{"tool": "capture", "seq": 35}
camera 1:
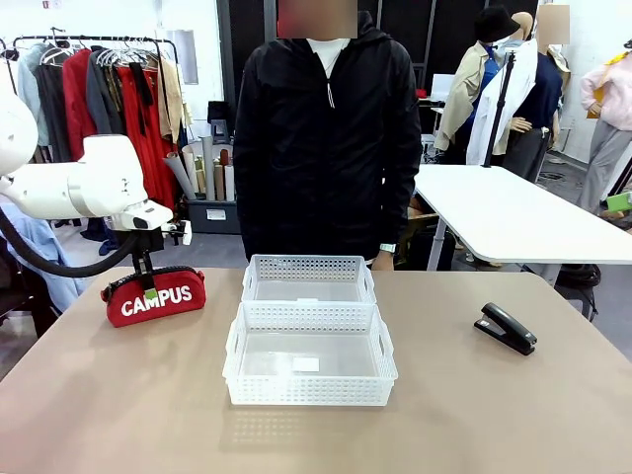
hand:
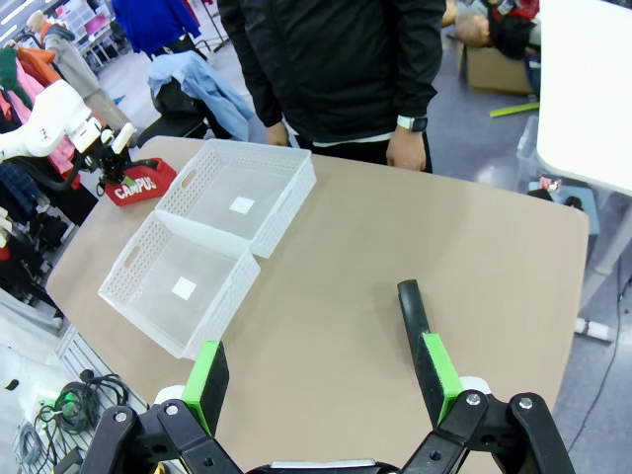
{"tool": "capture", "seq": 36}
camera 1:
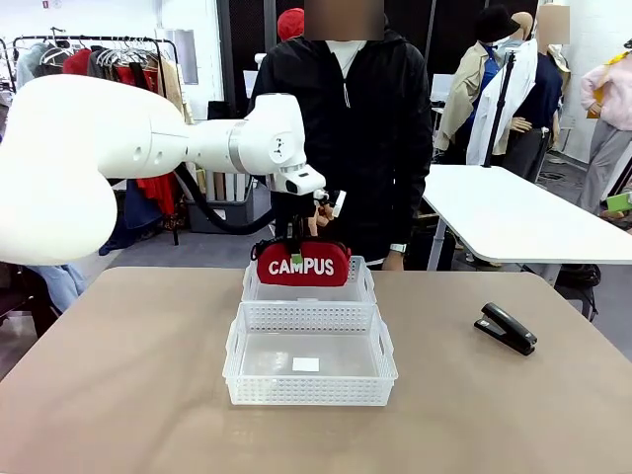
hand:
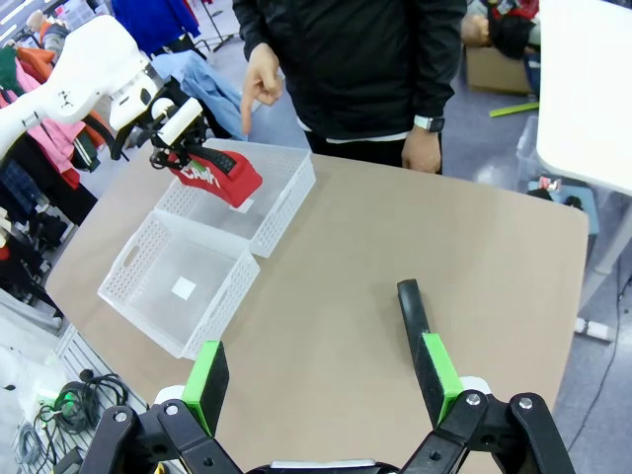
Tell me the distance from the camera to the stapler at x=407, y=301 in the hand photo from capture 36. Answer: 18 in.
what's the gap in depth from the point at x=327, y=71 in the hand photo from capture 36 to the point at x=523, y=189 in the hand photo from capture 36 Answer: 35 in.
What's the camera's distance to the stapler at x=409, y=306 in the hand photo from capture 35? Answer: 18 in.
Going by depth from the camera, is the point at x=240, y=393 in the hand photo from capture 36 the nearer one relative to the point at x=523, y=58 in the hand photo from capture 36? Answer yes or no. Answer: Yes.
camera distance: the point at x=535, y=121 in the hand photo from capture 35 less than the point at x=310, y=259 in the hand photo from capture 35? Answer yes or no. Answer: No.
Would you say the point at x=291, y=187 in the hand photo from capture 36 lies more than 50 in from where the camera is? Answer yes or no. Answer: No.
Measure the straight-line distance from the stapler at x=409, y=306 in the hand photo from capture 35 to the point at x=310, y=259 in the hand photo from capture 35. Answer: 8 in.
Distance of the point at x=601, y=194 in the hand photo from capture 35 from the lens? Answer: 44 in.
